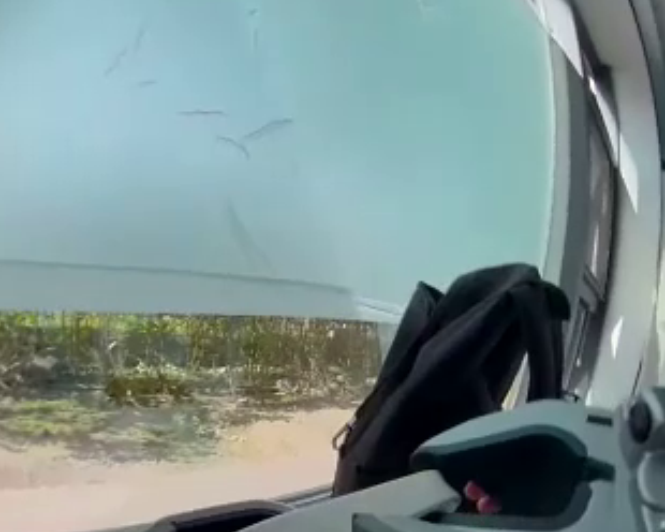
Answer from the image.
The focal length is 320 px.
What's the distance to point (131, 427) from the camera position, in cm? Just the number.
88.2

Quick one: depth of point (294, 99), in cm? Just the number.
43.1

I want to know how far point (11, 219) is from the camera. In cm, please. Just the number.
22.7

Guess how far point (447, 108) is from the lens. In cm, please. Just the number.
65.6

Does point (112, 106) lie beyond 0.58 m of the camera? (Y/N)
N

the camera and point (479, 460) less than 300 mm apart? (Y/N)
Y

